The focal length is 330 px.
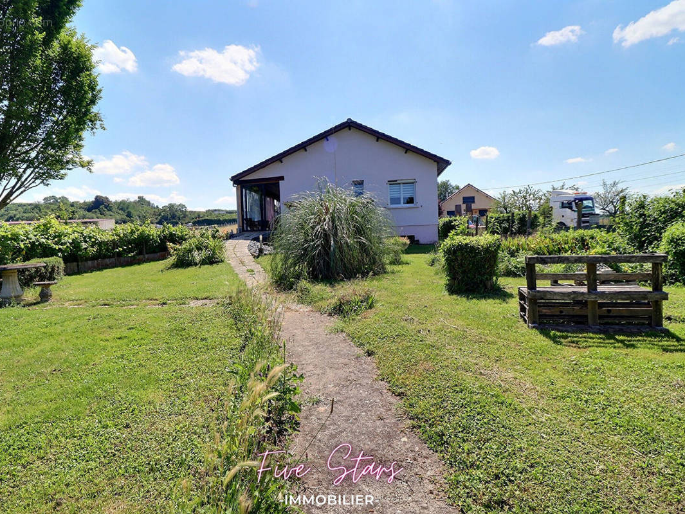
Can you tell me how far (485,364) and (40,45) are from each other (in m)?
12.5

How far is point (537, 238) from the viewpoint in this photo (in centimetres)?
1184

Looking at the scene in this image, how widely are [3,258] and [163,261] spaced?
5598 mm

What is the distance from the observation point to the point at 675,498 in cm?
201

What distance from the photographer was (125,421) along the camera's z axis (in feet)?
9.06

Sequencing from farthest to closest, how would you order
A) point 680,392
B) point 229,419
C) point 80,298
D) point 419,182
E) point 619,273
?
1. point 419,182
2. point 80,298
3. point 619,273
4. point 680,392
5. point 229,419

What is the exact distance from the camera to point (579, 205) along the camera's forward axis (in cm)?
1309

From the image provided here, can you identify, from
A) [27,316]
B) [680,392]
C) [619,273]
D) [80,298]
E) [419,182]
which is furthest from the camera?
[419,182]

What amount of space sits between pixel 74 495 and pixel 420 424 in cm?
243

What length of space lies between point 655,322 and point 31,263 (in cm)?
1319

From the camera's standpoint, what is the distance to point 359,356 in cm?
418

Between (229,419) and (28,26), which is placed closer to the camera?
(229,419)

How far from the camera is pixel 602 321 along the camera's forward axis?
15.9 feet

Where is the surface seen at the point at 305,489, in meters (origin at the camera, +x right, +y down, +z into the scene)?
(-0.24, 1.49, 2.12)

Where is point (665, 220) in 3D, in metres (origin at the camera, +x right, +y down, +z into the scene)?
(8.06, -0.91, 8.73)

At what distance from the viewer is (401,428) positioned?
2.74 meters

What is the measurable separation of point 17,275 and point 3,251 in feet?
10.6

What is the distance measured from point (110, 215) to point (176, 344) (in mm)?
84582

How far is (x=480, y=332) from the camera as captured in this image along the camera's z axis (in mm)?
4791

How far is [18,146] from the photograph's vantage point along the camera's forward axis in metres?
8.80

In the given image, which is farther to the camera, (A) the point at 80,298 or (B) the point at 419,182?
(B) the point at 419,182

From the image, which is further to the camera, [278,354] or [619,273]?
[619,273]

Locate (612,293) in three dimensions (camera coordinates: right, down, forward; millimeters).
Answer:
(3602, 488, 4630)
